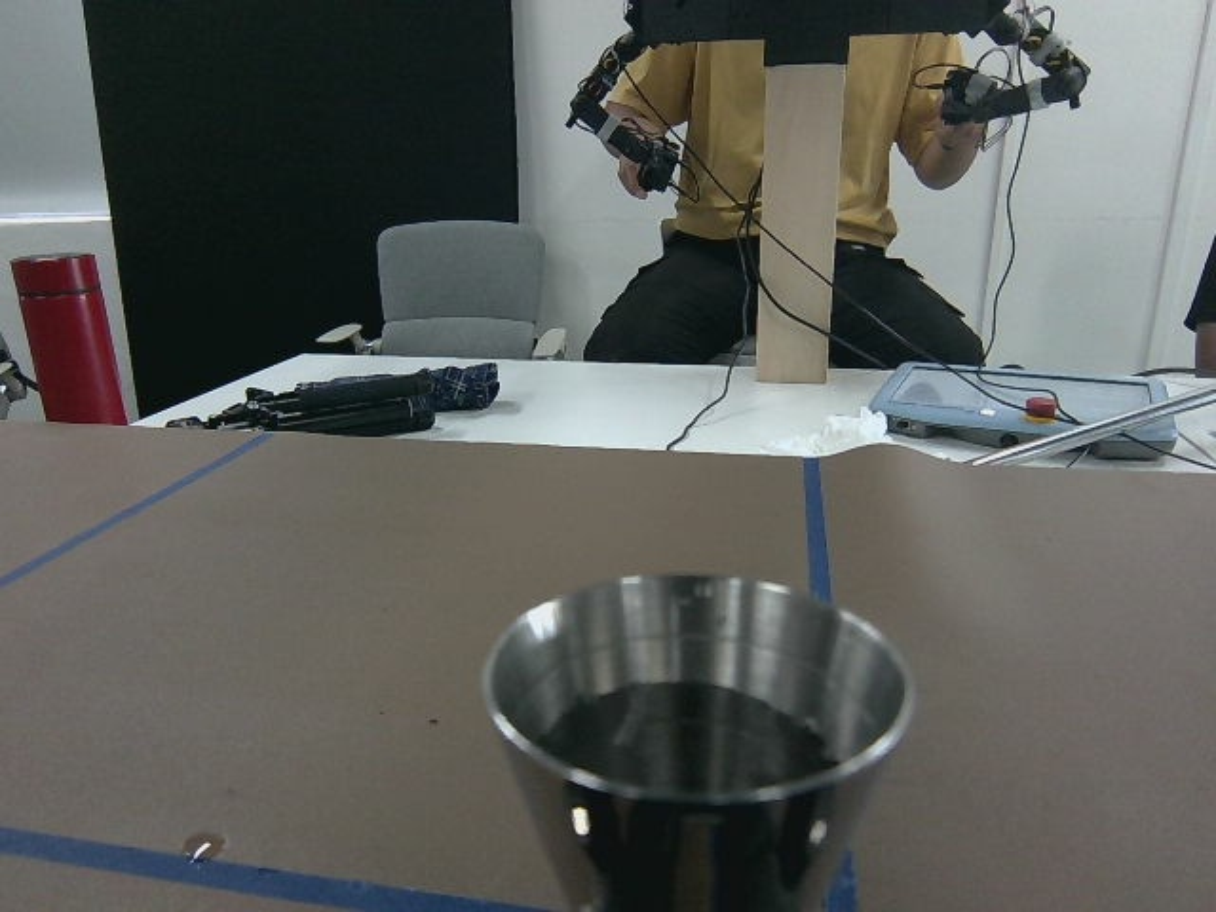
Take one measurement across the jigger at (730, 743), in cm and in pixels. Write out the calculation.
Physical span ≈ 8.5 cm
Edge pixels: (506, 743), (895, 743)
Span in the image = 895 - 506 = 389 px
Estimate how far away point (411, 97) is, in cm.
226.3
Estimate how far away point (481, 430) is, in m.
1.016
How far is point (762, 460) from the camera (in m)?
0.597
